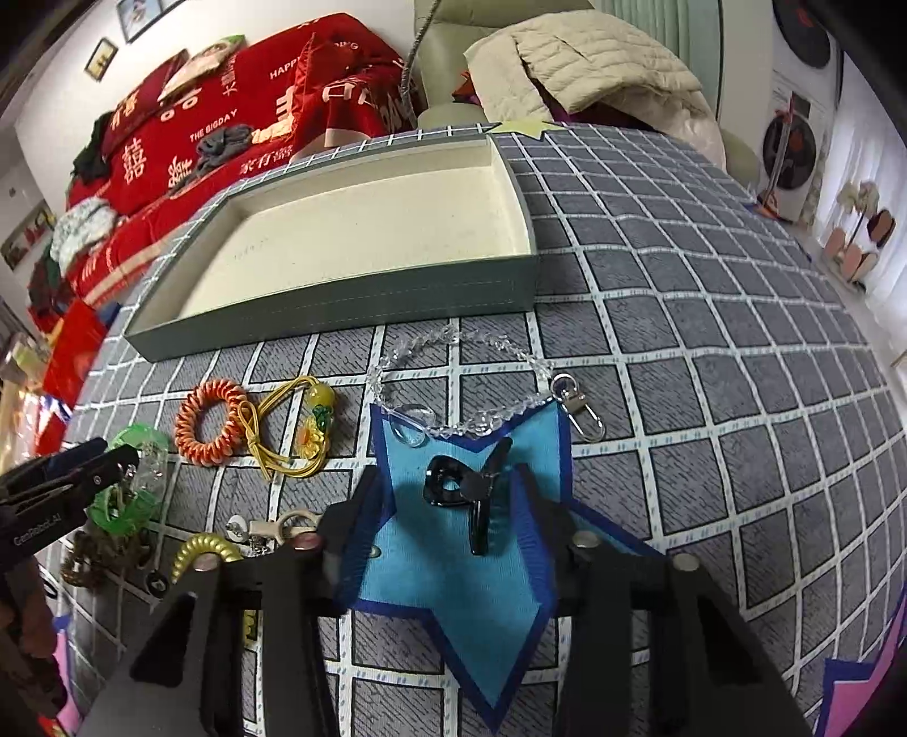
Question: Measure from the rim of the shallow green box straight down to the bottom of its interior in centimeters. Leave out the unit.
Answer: 3

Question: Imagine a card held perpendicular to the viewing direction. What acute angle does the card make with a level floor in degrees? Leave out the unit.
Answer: 36

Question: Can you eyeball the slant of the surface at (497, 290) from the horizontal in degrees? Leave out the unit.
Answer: 90

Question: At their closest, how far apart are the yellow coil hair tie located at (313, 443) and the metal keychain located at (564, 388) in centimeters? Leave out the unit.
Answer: 9

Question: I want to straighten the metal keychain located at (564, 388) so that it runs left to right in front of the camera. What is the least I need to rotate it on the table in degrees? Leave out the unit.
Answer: 69

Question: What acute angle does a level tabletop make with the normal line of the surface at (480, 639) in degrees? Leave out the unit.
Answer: 89

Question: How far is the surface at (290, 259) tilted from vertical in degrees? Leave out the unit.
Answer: 89

